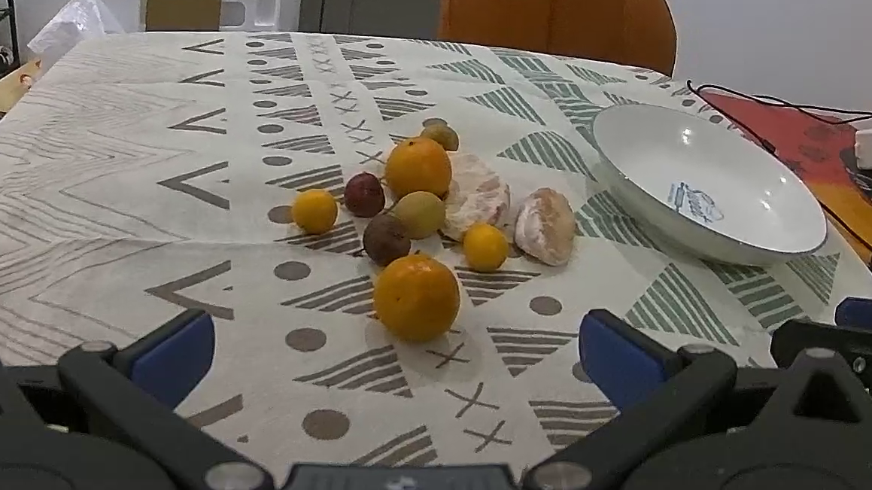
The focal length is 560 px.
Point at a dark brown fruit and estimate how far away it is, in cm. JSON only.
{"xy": [387, 241], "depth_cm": 28.8}
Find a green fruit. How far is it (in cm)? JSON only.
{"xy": [420, 210], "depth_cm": 31.3}
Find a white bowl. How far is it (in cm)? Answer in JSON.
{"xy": [716, 193], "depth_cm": 41.6}
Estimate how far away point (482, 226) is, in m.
0.306
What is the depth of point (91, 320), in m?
0.223
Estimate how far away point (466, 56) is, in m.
0.602
